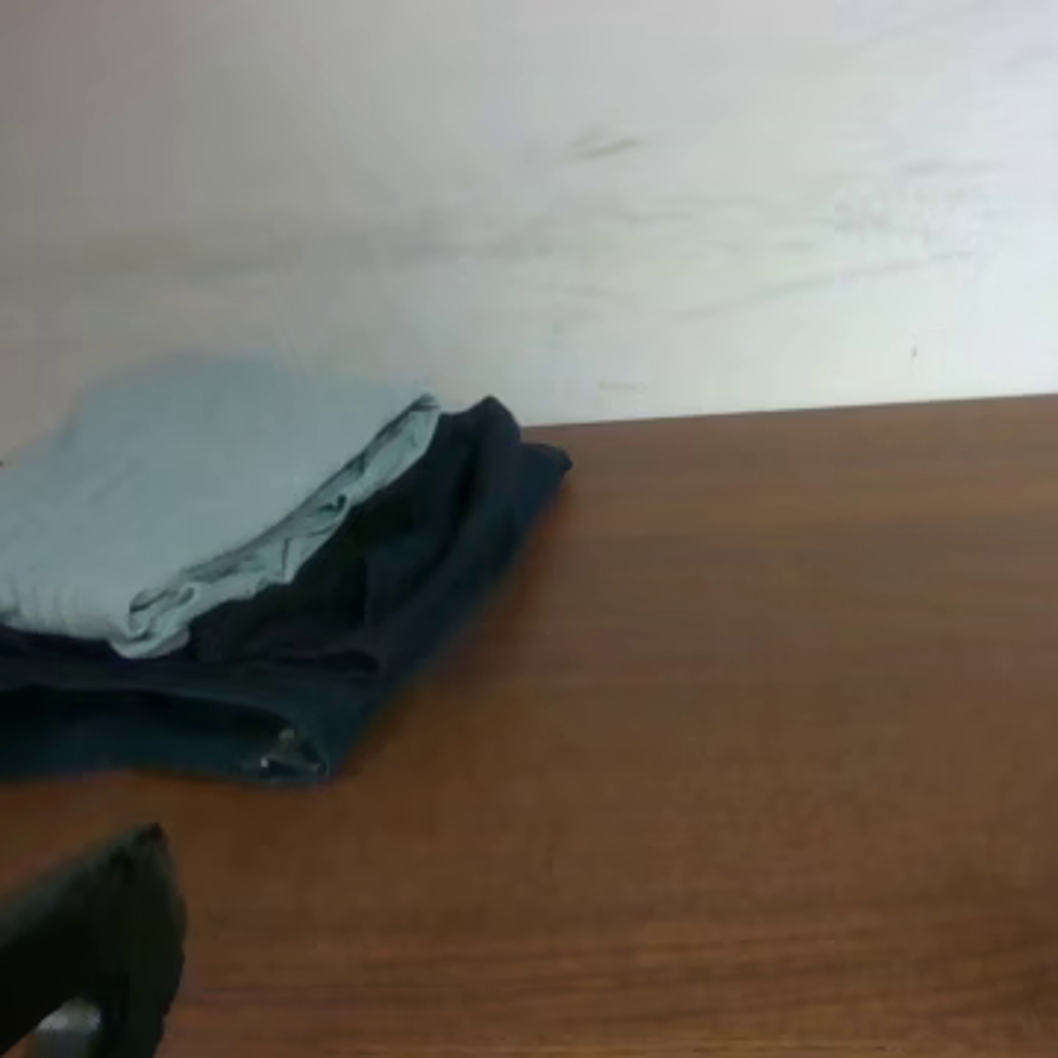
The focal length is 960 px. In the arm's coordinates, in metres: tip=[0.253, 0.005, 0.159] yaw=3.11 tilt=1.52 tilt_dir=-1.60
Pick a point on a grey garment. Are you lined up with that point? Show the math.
Grey garment: at (166, 509)
Going straight down, the gripper lands: below the picture
Gap right in the picture ≈ -0.218 m
Gap up in the picture ≈ 0.298 m
Picture right, in the arm's axes = (cos(yaw), sin(yaw)) = (cos(3.11), sin(3.11)) = (-1.000, 0.032)
Picture up, in the arm's axes = (-sin(yaw), cos(yaw)) = (-0.032, -1.000)
Move = gap right × picture right + gap up × picture up = -0.218 × (-1.000, 0.032) + 0.298 × (-0.032, -1.000) = (0.208, -0.305) m
New position = tip + move = (0.253, 0.005) + (0.208, -0.305) = (0.461, -0.300) m
Length of the move = √(0.208² + (-0.305)²) = 0.369 m
Lined up (within 0.02 m)? 0.369 ≥ 0.02, so no
